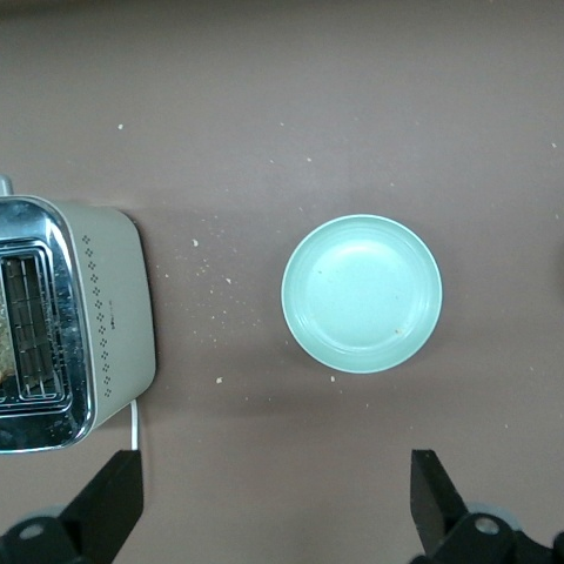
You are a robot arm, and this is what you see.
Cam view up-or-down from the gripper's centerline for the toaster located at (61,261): up
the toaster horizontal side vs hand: left
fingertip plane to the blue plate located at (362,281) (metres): 0.42
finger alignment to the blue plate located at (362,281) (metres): 0.08 right and 0.03 up
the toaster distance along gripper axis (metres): 0.26
